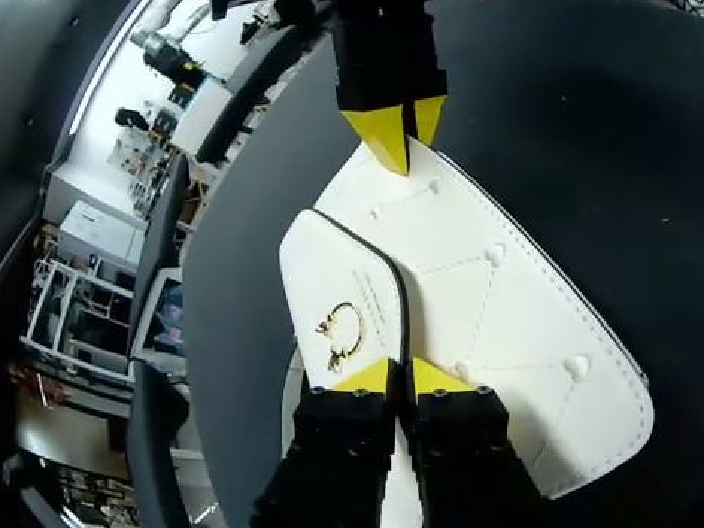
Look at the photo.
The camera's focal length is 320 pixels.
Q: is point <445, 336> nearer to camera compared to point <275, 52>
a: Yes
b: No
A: a: Yes
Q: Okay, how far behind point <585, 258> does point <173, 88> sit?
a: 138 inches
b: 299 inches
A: a: 138 inches
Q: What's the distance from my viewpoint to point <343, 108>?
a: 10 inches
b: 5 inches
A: b: 5 inches
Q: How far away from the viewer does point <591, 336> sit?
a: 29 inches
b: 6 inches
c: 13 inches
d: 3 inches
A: d: 3 inches
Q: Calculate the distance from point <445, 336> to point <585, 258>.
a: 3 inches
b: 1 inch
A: a: 3 inches
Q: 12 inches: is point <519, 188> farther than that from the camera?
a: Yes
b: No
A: b: No
